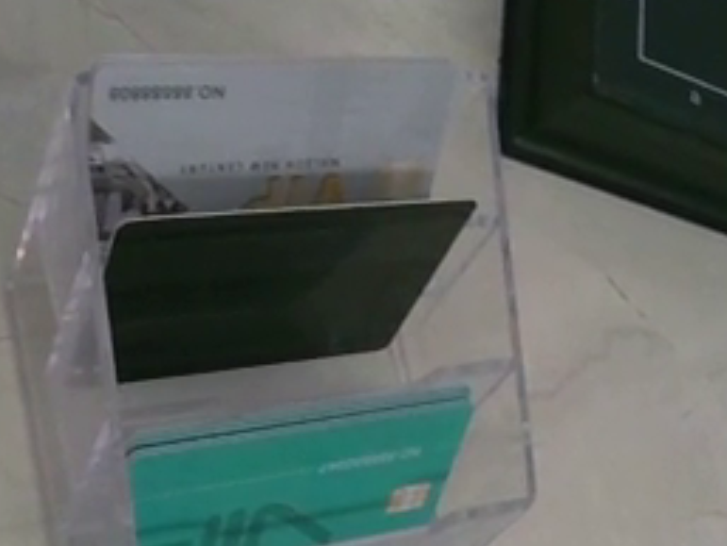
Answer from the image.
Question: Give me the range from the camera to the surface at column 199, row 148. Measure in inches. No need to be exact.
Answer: 9 inches.

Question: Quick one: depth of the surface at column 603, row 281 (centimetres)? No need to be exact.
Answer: About 36 centimetres from the camera.

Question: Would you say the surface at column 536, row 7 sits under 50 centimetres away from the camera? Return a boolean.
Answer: True

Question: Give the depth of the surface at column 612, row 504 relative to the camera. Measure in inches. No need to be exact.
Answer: I'd say 13 inches.

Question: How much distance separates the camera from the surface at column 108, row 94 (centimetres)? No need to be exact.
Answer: 22 centimetres from the camera.

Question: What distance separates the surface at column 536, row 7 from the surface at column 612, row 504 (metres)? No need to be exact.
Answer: Looks like 0.15 metres.

